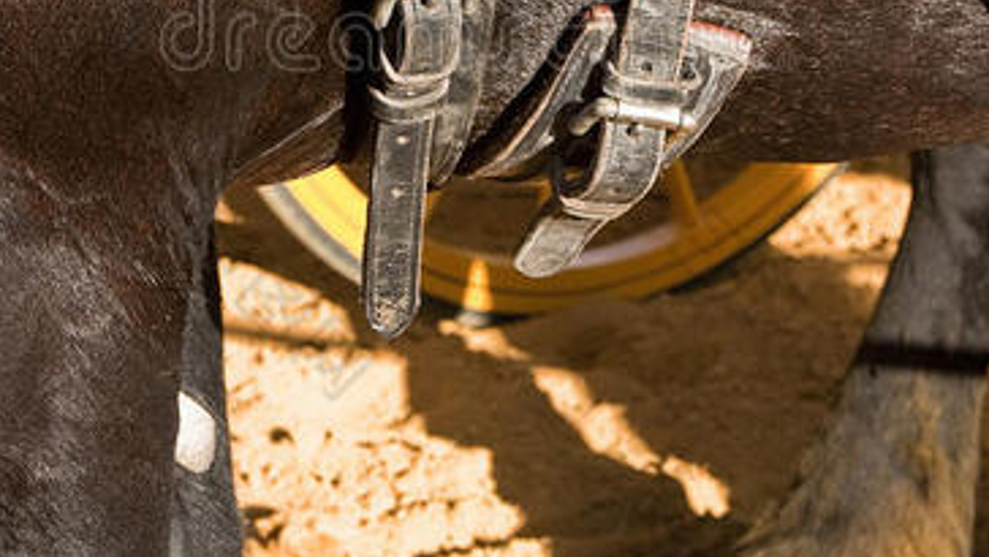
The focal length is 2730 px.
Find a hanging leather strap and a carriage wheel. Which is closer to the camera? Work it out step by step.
Hanging leather strap: pixel (639, 50), depth ~ 136.4 cm
Carriage wheel: pixel (501, 216), depth ~ 270.0 cm
Depths: 136.4 < 270.0
Closer to the camera: hanging leather strap
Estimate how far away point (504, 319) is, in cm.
254.8
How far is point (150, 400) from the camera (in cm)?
134.9
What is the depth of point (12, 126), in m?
1.273
